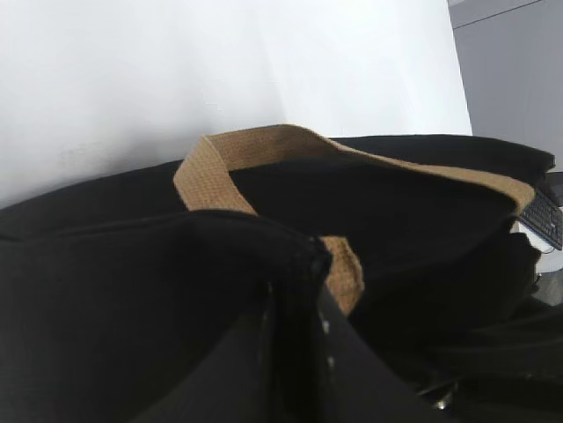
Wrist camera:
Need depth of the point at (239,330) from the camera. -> I'd say 8.7 centimetres.
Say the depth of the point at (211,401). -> I'd say 6.6 centimetres.
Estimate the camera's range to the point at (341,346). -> 8.2 centimetres or so.
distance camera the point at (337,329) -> 8.3 centimetres, roughly.
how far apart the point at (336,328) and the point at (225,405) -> Somewhere around 2.7 centimetres.
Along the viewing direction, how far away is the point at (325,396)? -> Somewhere near 6.8 centimetres.
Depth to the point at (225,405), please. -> I'd say 6.5 centimetres.
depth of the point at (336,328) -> Roughly 8.3 centimetres from the viewpoint.
